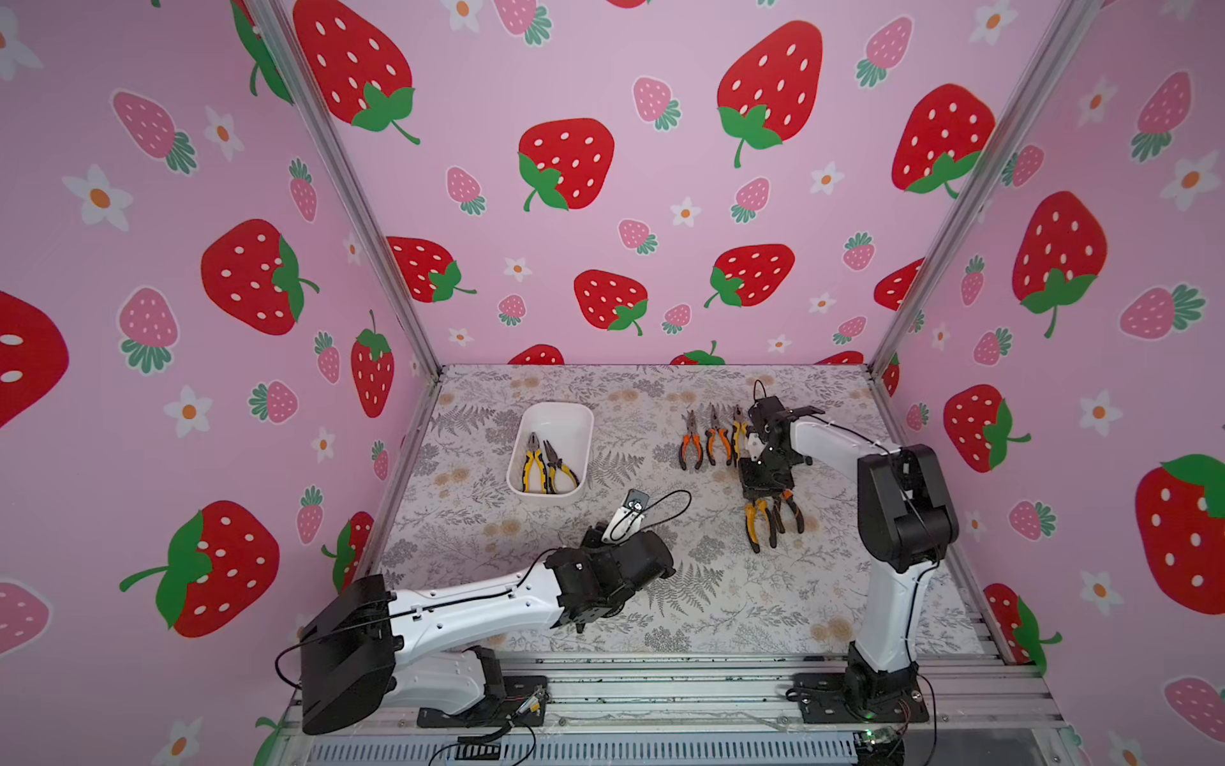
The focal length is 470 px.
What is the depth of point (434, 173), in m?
0.885
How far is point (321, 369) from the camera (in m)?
0.828
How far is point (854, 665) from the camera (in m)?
0.681
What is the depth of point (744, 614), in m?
0.843
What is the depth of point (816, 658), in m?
0.817
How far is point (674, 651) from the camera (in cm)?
80.4
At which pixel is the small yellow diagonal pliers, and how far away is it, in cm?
(556, 463), 103.4 cm
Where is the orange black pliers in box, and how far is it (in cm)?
(710, 434), 108.8 cm
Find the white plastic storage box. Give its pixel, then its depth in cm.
(568, 425), 109.6 cm
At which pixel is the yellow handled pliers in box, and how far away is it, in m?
(739, 425), 1.096 m
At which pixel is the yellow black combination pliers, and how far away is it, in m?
(534, 450), 1.050 m
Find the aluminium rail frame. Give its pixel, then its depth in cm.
(604, 706), 75.7 cm
